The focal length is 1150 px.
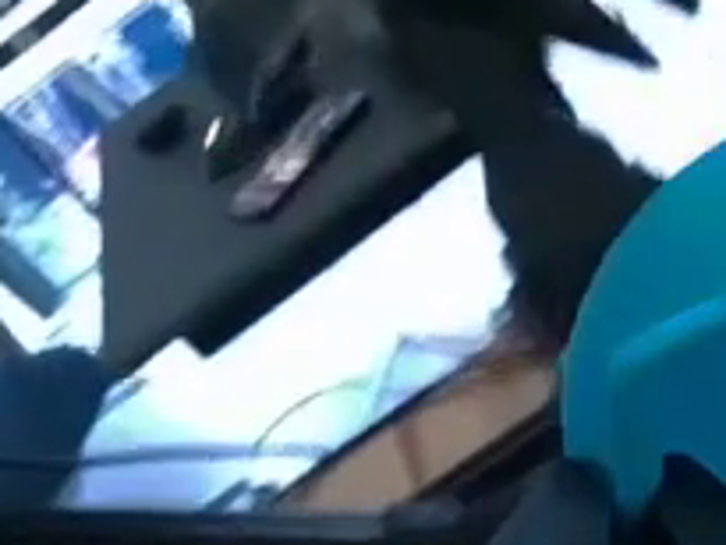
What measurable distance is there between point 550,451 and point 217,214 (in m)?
0.501

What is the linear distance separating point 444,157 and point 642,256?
82.4cm

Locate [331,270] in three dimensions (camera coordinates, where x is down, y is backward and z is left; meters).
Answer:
(-0.001, -0.970, 0.023)

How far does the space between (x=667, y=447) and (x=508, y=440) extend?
553mm

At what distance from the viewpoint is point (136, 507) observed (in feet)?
1.870

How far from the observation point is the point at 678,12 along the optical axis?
0.329 metres

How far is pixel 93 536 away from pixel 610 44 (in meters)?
0.364

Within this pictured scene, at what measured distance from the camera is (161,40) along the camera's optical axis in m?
3.497

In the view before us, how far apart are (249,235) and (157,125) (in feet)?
1.382

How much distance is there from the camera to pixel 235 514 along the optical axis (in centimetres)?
57.9

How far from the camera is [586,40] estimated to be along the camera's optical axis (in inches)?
12.44

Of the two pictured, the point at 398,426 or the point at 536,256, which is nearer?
the point at 536,256

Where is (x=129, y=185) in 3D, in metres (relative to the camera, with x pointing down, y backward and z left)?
(-0.090, -1.257, 0.240)

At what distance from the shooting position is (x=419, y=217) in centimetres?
95.2

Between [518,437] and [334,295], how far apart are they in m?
0.324

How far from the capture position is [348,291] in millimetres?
934

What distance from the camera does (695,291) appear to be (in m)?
0.103

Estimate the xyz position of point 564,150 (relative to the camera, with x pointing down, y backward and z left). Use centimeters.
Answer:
(-5.6, -52.6, -9.5)

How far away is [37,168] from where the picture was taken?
3.604m
